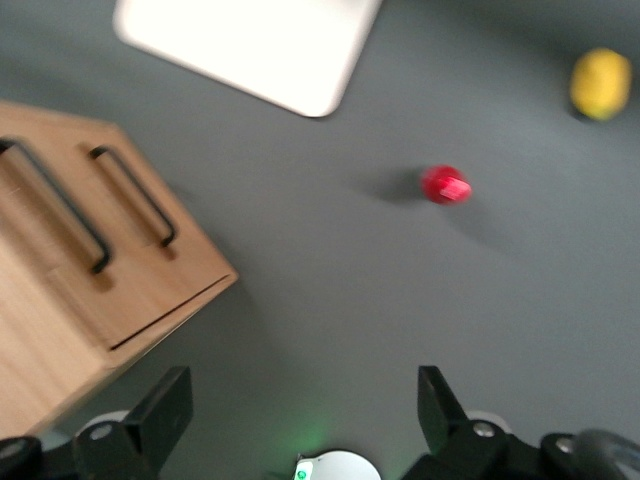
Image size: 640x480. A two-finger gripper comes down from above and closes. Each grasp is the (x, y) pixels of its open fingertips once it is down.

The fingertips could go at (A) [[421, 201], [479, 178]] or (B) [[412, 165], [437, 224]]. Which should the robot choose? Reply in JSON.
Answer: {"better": "A", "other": "misses"}

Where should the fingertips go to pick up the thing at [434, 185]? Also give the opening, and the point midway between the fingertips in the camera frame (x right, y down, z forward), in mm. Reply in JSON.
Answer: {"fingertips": [[436, 160], [459, 214]], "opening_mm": 76, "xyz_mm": [160, -69, 497]}

